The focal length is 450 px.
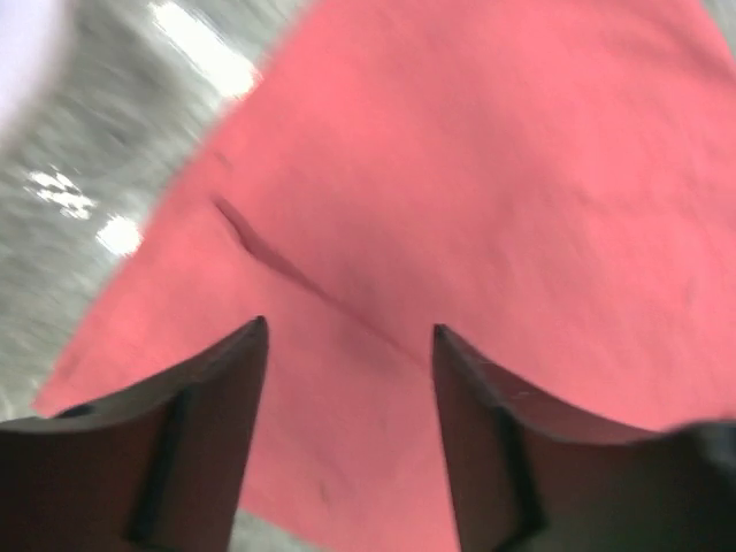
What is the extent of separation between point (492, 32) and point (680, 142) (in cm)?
13.4

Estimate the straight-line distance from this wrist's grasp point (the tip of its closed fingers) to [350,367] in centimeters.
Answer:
10.7

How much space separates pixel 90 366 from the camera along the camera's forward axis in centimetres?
22.1

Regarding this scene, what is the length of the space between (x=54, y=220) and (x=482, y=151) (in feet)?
0.688

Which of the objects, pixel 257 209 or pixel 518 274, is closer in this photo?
pixel 257 209

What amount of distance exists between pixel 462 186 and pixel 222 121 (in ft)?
0.408

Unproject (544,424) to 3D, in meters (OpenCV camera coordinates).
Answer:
(0.028, 0.023, 0.070)

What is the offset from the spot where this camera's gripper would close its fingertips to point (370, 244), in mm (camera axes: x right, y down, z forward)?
(8, -36, 87)

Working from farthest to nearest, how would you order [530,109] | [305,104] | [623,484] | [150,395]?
1. [530,109]
2. [305,104]
3. [150,395]
4. [623,484]

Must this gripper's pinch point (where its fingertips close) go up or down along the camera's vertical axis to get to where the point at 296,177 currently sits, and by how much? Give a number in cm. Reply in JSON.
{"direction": "up", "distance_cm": 6.7}

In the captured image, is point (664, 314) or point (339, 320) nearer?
point (339, 320)

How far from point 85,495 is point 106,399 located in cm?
2.8

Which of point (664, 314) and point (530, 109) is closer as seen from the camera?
point (530, 109)

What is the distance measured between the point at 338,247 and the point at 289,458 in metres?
0.125

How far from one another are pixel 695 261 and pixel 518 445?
0.293 m

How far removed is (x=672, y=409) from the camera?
1.033 ft

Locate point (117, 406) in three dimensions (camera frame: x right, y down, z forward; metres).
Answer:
(-0.043, 0.022, 0.077)

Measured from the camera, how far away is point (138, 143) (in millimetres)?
201

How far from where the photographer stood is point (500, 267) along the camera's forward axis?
0.841 feet

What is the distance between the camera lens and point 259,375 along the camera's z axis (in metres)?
0.138

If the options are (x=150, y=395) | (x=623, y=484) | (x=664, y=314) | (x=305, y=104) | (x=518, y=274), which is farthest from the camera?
(x=664, y=314)

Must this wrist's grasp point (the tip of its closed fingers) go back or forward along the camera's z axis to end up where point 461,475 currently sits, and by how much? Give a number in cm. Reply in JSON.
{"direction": "back", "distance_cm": 4.6}

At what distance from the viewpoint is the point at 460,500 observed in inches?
4.05

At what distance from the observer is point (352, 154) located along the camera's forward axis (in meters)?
0.223

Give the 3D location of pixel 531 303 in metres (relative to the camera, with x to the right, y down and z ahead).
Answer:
(0.098, 0.014, 0.267)

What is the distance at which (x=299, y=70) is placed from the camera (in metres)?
0.208

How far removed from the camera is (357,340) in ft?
0.815
